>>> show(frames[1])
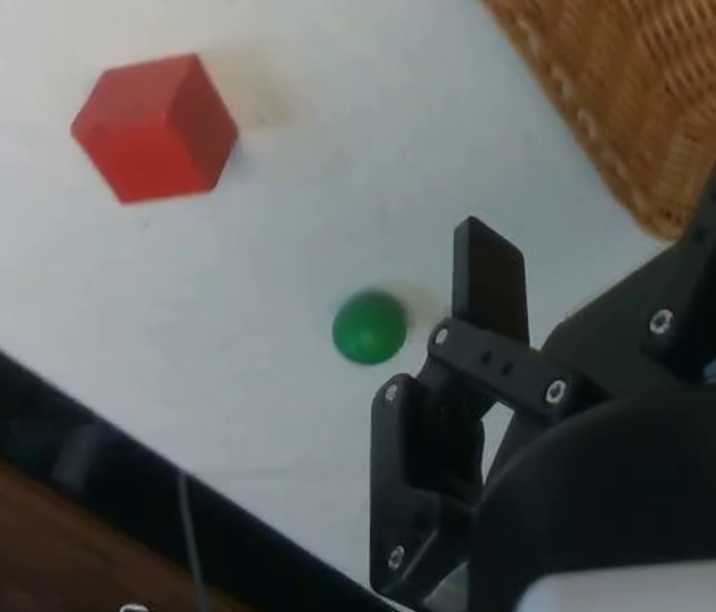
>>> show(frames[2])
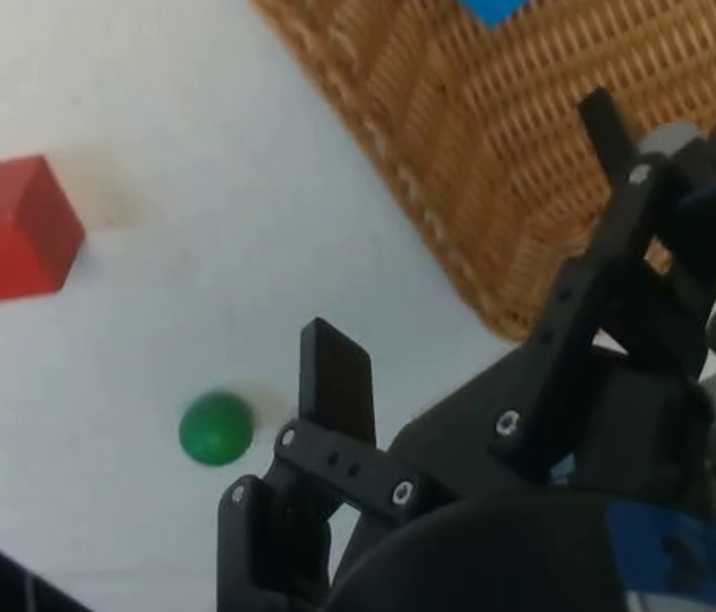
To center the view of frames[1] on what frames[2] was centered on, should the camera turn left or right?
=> Right
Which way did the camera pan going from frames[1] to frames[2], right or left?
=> Right
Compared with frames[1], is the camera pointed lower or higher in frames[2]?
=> Higher
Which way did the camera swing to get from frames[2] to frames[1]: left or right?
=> Left
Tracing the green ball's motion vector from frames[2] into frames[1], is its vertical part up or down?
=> Up
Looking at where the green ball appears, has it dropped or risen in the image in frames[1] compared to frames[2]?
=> Risen
